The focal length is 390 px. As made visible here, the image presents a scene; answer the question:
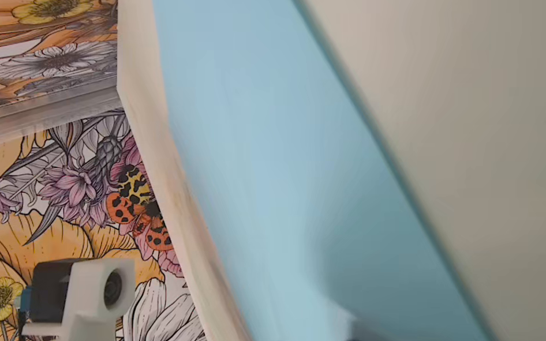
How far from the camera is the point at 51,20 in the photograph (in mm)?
326

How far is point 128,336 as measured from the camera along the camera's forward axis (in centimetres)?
71.0

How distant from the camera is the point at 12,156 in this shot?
0.648 meters

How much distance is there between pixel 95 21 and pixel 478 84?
387 millimetres

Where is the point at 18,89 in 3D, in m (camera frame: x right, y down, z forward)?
(-0.320, -0.099, 0.526)

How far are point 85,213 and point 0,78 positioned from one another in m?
0.286

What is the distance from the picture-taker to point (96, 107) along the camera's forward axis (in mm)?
653

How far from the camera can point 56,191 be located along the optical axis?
67.1 centimetres

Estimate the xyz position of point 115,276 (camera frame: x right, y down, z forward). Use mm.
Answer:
(-101, 63, 275)

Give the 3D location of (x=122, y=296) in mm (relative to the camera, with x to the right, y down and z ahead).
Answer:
(-97, 76, 277)

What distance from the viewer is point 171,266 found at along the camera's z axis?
72.7 cm

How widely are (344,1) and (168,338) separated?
0.753 m

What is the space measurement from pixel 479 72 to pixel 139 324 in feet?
2.476

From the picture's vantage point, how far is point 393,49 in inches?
2.26

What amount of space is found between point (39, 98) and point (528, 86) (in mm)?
684

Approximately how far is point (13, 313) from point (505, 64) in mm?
775

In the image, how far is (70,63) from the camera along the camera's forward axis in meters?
0.485

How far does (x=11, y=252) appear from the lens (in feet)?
2.157
